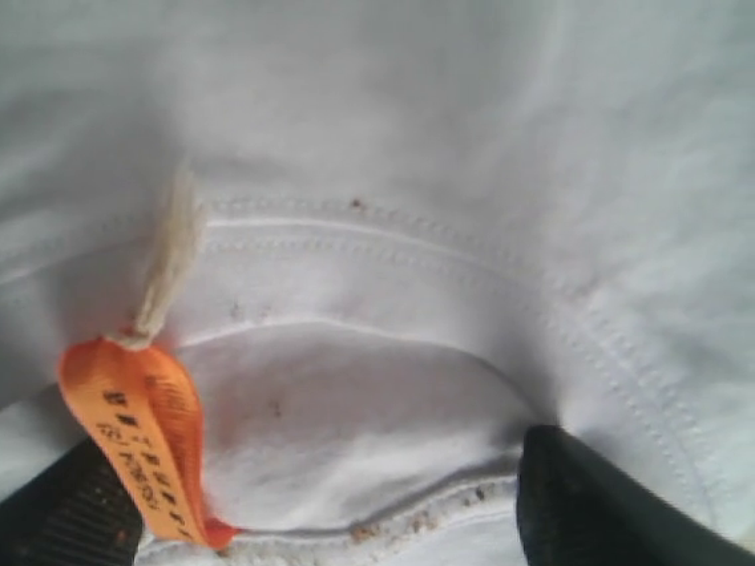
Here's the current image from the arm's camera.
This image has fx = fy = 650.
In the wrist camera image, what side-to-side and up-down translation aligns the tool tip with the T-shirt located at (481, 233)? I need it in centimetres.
2.0 cm to the right; 4.9 cm up
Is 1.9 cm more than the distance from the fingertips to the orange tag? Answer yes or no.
no
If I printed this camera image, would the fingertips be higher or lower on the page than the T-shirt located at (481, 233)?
lower
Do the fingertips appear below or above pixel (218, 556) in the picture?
above
